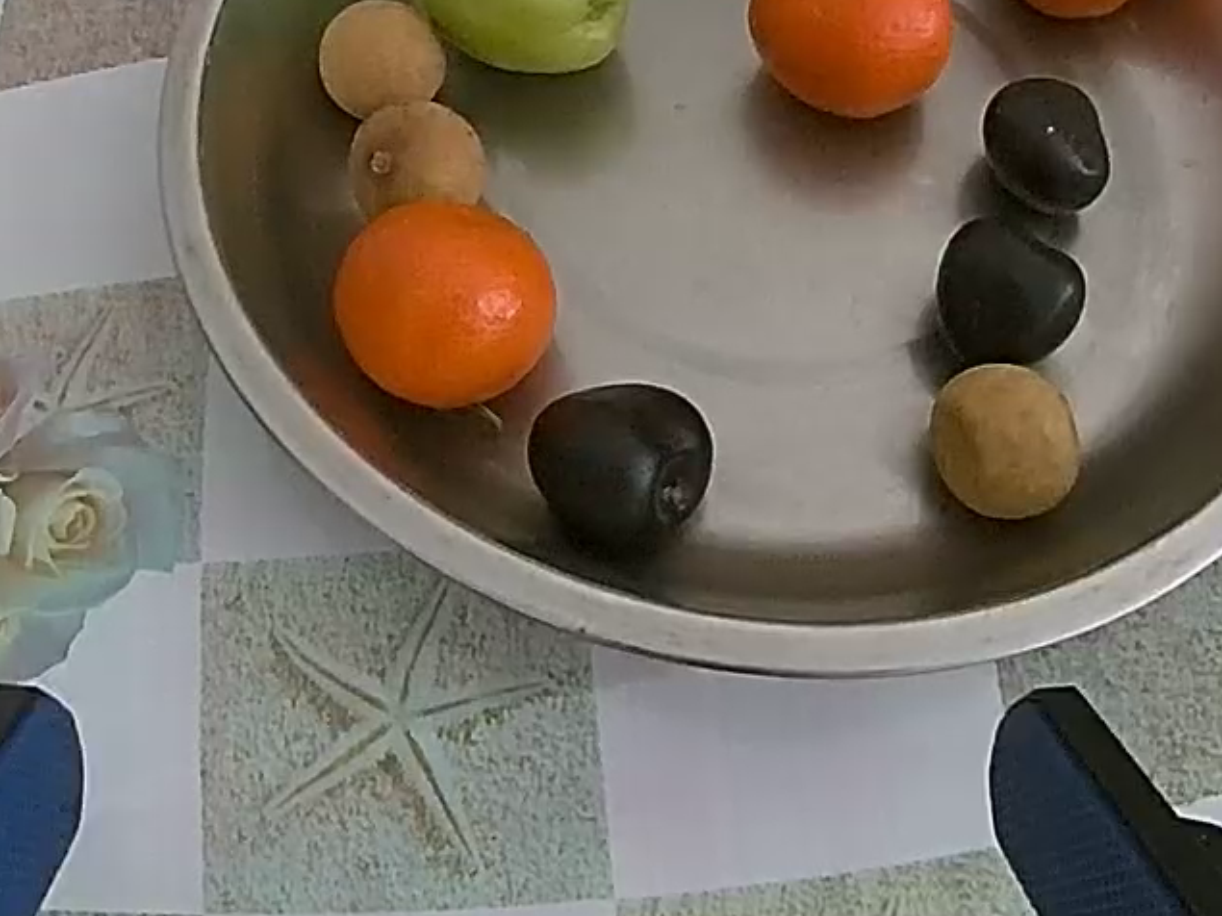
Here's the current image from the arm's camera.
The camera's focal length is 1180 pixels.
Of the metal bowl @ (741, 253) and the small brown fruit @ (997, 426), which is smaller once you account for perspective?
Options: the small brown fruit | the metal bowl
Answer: the small brown fruit
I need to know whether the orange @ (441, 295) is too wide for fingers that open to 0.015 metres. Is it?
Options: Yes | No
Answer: Yes
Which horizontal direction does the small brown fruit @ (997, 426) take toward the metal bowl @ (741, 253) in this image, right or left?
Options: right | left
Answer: left
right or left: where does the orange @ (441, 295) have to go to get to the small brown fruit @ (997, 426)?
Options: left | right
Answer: right
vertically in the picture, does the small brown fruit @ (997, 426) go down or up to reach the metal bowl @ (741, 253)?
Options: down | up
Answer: up
